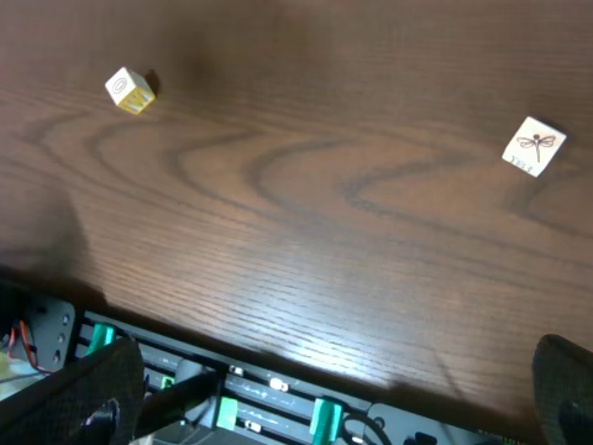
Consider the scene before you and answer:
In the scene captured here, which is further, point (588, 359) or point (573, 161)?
point (573, 161)

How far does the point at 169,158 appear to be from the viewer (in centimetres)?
42.8

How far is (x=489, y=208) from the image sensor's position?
1.009ft

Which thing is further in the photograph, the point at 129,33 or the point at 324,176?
the point at 129,33

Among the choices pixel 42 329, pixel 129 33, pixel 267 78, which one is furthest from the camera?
pixel 129 33

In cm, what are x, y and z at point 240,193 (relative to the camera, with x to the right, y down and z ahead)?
(-5.3, -2.8, 39.3)

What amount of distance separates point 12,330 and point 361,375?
361mm

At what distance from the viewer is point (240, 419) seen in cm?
35.7

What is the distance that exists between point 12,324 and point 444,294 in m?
0.430

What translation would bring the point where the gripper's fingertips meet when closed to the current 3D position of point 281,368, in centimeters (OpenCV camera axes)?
(-2.1, 9.5, 26.3)

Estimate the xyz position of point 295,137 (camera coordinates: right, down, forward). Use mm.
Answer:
(0, -79, 377)

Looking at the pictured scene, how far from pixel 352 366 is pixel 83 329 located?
0.278m

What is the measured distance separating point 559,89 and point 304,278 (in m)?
0.260

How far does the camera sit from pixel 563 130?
293mm

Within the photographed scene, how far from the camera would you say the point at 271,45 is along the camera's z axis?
0.398m

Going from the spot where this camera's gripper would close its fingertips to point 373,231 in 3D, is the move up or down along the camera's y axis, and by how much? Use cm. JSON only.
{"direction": "up", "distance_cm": 2.7}

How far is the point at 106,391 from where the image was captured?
0.278 ft

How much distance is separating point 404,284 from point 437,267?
3.1 centimetres

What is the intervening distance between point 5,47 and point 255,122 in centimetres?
38.2

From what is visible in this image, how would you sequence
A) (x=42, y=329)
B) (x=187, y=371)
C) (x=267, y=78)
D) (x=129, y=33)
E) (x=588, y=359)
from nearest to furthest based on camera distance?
(x=588, y=359), (x=187, y=371), (x=267, y=78), (x=42, y=329), (x=129, y=33)

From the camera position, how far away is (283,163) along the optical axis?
379 mm

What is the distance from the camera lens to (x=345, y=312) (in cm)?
34.2

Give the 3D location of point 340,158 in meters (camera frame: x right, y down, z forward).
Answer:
(0.040, -0.057, 0.359)

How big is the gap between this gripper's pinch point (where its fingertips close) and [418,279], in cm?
24.6

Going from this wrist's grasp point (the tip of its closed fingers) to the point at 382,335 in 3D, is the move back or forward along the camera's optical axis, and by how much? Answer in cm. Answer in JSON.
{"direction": "forward", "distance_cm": 23.4}

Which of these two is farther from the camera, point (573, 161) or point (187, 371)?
point (187, 371)

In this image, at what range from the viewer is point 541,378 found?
0.279 ft
